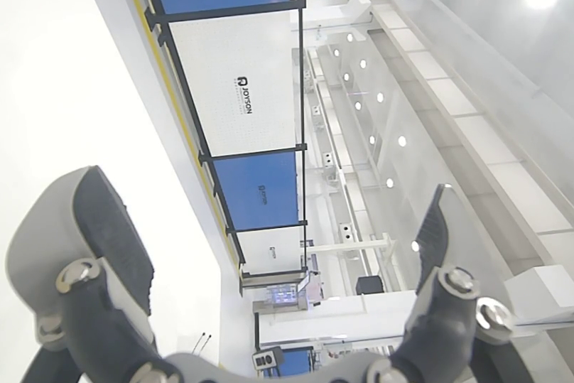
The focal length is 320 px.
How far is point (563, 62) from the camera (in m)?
2.601
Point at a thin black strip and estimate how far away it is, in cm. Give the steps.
Location: (226, 13)
Opposite edges: (149, 20), (305, 2)
Span in pixels = sqrt((305 - 149)^2 + (20 - 2)^2) = 157 px
Physical span ≈ 101.5 cm
Distance = focal length * physical span / span in pixels = 320 * 101.5 / 157 = 206.9 cm
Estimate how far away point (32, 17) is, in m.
0.291
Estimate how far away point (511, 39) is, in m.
3.077
